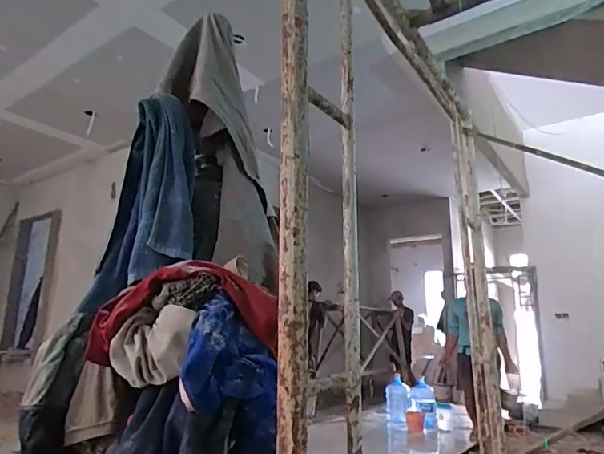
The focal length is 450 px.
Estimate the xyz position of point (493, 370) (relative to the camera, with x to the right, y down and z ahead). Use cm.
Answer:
(68.6, 51.4, 161.6)

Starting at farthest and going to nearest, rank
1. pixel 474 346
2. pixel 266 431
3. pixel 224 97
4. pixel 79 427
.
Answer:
pixel 474 346 → pixel 224 97 → pixel 79 427 → pixel 266 431

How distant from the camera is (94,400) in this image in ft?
2.71

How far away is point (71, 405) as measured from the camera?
83.4cm

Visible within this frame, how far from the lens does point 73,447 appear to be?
80.1cm

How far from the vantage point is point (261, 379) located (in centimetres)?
70.2

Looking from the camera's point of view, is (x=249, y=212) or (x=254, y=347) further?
(x=249, y=212)

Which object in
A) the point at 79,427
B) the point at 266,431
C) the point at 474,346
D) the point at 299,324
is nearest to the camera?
the point at 299,324

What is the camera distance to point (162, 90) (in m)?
1.03

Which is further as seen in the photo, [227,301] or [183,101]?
[183,101]

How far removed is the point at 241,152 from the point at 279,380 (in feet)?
1.88

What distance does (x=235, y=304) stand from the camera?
746mm

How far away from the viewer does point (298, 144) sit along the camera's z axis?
0.70 m

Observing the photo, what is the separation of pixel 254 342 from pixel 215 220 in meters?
0.31

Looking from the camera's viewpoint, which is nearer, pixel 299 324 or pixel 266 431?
pixel 299 324

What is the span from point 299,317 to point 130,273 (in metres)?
0.39

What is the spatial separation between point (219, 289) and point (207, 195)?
10.74 inches

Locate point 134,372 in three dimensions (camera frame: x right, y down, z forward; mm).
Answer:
(-265, 230, 711)

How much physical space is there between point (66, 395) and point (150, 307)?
0.26 m

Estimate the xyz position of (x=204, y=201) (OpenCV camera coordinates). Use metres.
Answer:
(-0.204, -0.053, 0.943)

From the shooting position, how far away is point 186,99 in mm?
1073

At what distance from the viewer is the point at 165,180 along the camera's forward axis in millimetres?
910

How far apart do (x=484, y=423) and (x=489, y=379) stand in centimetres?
20.6
